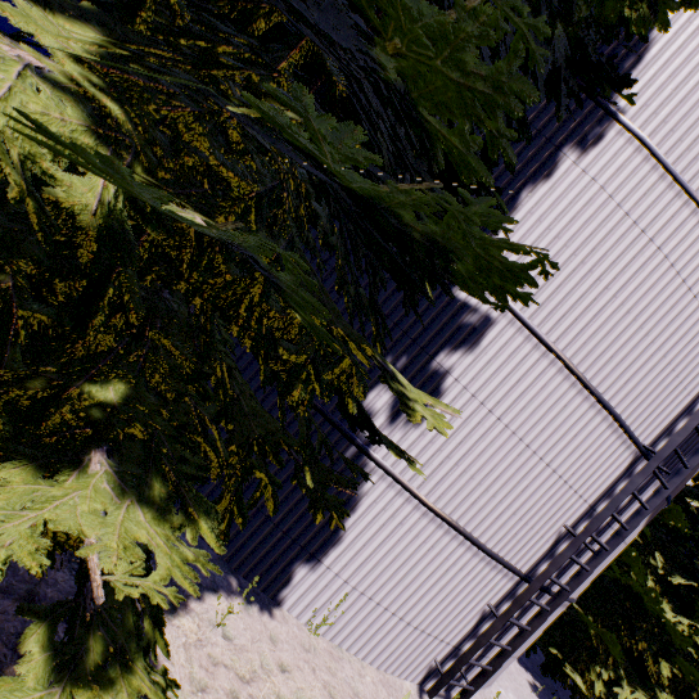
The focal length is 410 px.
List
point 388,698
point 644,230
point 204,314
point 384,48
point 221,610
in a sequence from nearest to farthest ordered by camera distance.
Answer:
point 384,48 < point 204,314 < point 221,610 < point 644,230 < point 388,698

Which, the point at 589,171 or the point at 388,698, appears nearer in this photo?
the point at 589,171

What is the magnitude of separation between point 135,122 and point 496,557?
7699 millimetres

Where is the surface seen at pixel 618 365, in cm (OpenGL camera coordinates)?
(433, -26, -652)

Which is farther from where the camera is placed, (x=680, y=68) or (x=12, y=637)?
(x=680, y=68)

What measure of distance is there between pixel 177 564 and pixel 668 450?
7646 mm

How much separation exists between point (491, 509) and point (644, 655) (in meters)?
9.51

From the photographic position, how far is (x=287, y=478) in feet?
21.1

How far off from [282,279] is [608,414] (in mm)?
6662

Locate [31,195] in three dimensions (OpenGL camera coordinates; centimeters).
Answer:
(-136, 66, -179)

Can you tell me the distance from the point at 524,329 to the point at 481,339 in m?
0.70

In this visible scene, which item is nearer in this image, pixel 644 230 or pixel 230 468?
pixel 230 468

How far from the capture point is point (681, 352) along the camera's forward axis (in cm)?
668

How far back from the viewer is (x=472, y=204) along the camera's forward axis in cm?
247

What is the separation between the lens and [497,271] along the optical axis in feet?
11.1

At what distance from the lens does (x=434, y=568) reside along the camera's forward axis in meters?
6.84

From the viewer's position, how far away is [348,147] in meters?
1.95

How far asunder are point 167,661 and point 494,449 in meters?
5.04

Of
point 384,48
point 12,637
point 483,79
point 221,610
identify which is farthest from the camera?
point 221,610

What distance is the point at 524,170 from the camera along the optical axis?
608cm

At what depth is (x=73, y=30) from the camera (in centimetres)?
296

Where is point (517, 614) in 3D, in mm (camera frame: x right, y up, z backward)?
(3241, -5112, -7929)

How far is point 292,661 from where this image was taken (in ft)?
19.4
